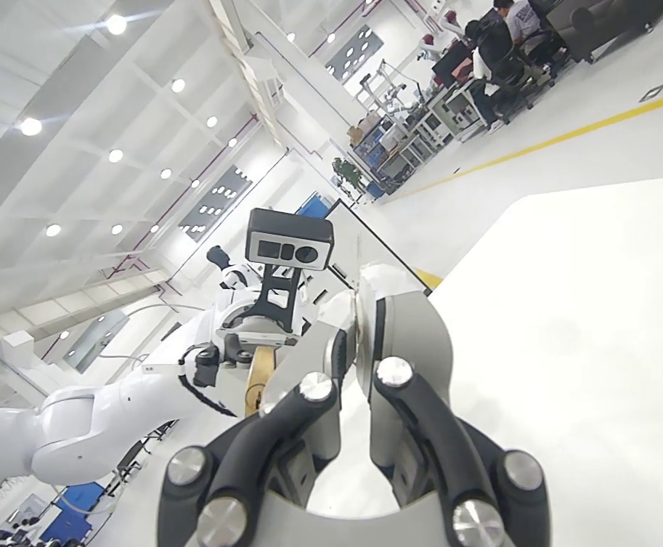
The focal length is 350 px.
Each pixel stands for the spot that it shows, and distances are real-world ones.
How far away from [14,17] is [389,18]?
5995 millimetres

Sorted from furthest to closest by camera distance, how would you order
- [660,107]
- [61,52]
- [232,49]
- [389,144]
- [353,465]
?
[389,144] > [232,49] > [61,52] > [660,107] > [353,465]

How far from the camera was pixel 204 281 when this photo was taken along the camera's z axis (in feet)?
20.861

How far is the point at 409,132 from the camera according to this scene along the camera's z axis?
6318 mm

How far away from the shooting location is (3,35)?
8.617 ft

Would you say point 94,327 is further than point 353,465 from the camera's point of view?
Yes

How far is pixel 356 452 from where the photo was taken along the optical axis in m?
0.435

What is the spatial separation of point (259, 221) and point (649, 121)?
101.96 inches

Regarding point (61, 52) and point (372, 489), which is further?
point (61, 52)

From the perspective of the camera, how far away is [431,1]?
6.231m

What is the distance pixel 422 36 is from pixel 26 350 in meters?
8.153

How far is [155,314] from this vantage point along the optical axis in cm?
605.3

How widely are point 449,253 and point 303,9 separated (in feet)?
16.229

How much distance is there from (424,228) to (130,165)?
441.6 cm

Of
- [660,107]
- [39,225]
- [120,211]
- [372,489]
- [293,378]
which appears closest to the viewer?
[293,378]

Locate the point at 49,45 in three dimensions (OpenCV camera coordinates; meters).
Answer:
(-2.539, -2.058, 3.004)

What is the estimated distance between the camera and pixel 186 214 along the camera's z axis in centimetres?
662.9

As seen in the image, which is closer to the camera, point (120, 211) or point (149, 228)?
point (120, 211)

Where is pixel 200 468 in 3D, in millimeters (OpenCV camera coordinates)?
(-25, 38, 65)

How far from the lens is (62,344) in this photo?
5.590 meters

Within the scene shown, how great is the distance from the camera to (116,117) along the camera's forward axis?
4.366 metres

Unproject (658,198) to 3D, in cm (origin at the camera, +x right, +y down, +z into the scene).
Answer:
(32.3, -7.5, 31.7)

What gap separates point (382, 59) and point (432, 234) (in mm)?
4742
